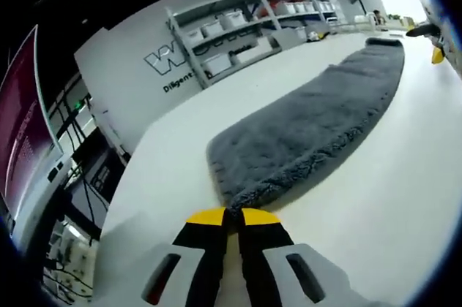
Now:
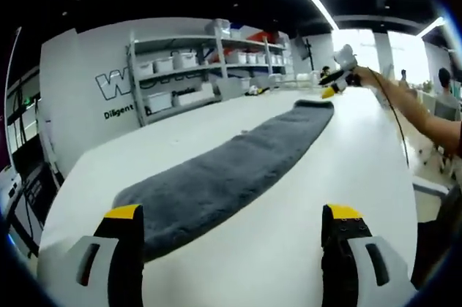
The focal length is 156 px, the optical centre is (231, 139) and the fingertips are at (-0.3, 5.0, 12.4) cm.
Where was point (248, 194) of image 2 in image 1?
[373, 112]
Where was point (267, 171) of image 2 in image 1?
[380, 93]
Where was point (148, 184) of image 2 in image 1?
[250, 120]
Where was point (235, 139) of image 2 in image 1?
[328, 70]
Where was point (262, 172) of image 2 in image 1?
[375, 94]
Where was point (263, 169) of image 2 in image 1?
[375, 92]
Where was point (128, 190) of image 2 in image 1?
[224, 133]
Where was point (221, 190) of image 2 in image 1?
[342, 112]
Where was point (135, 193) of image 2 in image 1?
[236, 132]
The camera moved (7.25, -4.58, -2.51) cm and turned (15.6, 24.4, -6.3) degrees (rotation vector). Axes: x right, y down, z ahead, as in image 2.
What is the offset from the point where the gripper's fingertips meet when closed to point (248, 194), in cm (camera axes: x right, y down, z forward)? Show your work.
Match in image 1: (373, 112)
Lens distortion: too large to triangulate
Depth ≈ 19.3 cm
Right of the camera ≈ 2.2 cm
Down from the camera ≈ 7.1 cm
Offset = (right, down, depth) - fingertips = (2.2, 7.1, 19.3) - (-0.3, 5.0, 12.4) = (2.5, 2.1, 6.9) cm
Between the fingers? no
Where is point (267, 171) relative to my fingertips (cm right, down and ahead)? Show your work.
Match in image 1: (380, 93)
Lens distortion: too large to triangulate
Depth ≈ 23.4 cm
Right of the camera ≈ 5.6 cm
Down from the camera ≈ 4.9 cm
Offset = (right, down, depth) - fingertips = (5.6, 4.9, 23.4) - (-0.3, 5.0, 12.4) = (5.9, -0.1, 11.0) cm
Between the fingers? no
